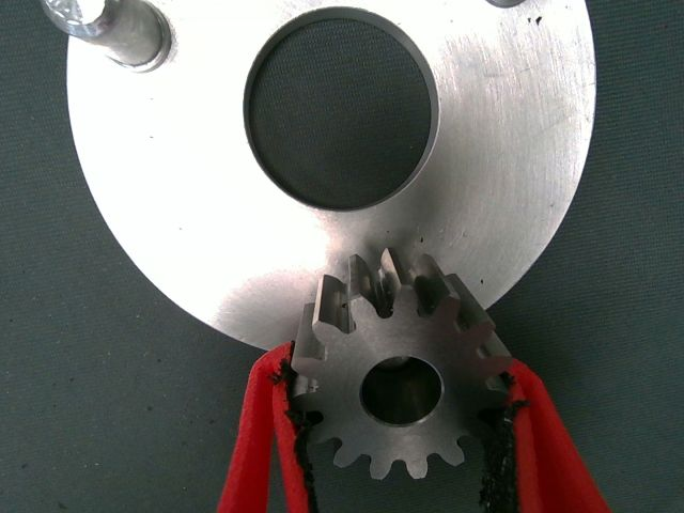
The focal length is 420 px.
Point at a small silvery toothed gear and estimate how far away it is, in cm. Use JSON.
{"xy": [374, 360], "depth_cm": 7.6}
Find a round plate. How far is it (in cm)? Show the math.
Pixel: (238, 251)
Opposite edges: (84, 174), (580, 174)
Size in pixels = 580 - 84 = 496 px
Physical size: about 13.2 cm
Depth = focal length * physical size / size in pixels = 420 * 13.2 / 496 = 11.2 cm
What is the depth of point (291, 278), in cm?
11.5
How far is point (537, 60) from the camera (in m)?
0.11
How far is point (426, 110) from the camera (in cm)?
11.3
